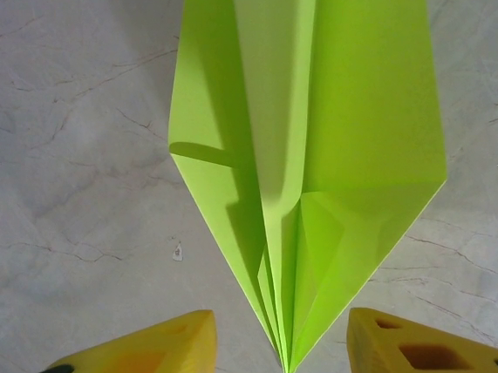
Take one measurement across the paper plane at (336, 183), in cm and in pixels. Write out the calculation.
Actual size ≈ 6.7 cm
Edge pixels: (186, 183), (443, 183)
Size in the image = 443 − 186 = 257 px
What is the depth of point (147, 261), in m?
0.172
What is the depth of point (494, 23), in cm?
9.4
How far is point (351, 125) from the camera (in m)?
0.102
